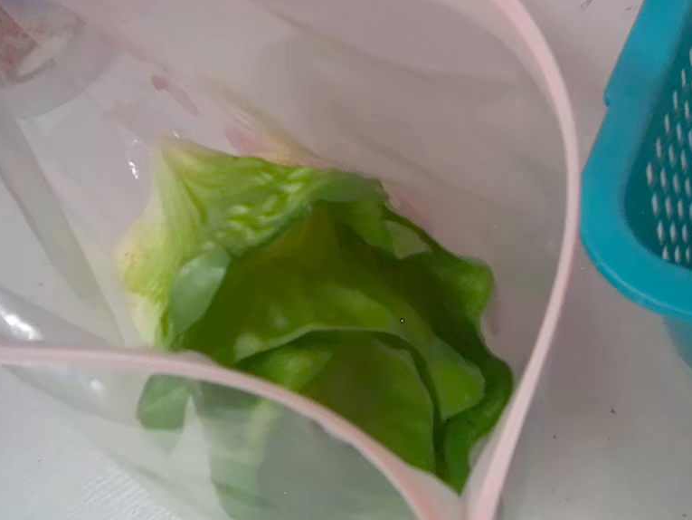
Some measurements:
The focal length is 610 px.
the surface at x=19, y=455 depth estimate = 322 mm
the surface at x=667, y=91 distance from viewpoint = 187 mm
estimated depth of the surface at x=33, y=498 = 306 mm
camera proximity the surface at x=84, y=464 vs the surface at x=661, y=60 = The surface at x=661, y=60
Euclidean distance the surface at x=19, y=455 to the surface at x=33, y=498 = 25 mm
